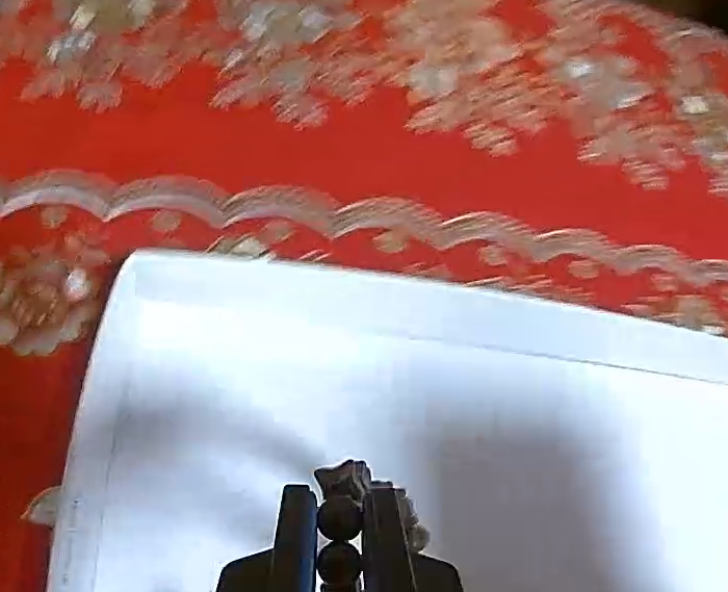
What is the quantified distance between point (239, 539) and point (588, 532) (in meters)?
0.139

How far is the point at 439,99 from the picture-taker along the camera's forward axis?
0.343 metres

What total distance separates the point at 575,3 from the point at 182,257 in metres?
0.380

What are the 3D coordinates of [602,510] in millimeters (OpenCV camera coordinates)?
(100, 87, 243)

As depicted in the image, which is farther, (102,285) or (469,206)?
(469,206)

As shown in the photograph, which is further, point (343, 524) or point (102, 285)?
point (102, 285)

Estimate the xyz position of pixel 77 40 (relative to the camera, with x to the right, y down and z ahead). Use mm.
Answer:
(-158, -147, 315)

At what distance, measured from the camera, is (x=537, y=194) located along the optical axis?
1.062ft

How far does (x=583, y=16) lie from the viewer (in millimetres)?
433

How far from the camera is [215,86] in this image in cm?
31.4

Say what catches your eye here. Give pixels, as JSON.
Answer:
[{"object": "dark bead bracelet", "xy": [340, 563]}]

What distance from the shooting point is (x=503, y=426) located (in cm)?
25.2

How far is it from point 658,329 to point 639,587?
0.110m

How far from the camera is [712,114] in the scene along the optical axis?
16.27 inches

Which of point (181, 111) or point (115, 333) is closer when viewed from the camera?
point (115, 333)

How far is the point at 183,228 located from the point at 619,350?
0.649ft

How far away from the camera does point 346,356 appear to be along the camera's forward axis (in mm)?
253

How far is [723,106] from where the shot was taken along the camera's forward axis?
42.4 cm
